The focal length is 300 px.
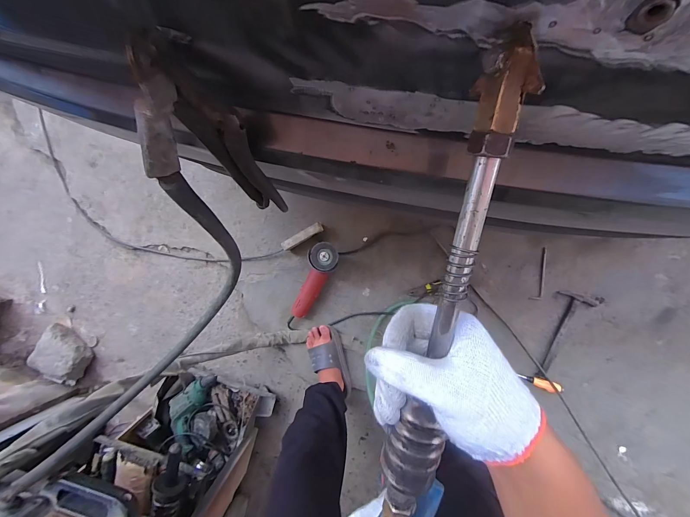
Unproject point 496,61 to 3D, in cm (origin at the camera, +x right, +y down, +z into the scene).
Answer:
(7.7, -9.9, 15.4)

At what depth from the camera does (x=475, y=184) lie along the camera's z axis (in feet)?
0.599

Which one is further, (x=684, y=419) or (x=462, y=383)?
(x=684, y=419)

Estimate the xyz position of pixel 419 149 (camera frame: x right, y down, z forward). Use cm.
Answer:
(6.9, -10.0, 28.1)

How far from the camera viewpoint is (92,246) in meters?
1.175

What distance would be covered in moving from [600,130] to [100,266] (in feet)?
4.936

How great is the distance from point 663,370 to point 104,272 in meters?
1.997

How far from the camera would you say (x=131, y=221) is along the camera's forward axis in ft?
3.785

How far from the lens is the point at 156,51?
0.677ft

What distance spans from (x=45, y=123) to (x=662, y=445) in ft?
7.861

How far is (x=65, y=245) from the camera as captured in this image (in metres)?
1.183

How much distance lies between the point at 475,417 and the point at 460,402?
0.046 feet

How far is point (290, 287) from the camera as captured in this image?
3.696ft

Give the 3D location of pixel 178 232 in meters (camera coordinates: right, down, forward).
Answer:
(-0.626, -0.096, 1.143)

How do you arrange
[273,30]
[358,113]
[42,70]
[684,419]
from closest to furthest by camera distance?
1. [273,30]
2. [358,113]
3. [42,70]
4. [684,419]

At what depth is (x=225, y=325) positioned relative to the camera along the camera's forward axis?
46.17 inches

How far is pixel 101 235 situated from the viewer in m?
1.174

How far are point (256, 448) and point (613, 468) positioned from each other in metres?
1.206

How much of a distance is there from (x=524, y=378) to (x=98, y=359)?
1603mm

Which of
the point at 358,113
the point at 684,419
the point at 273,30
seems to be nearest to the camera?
the point at 273,30

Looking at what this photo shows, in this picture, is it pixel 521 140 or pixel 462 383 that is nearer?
pixel 462 383

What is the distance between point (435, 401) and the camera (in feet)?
0.634

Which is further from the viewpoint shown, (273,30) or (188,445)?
(188,445)
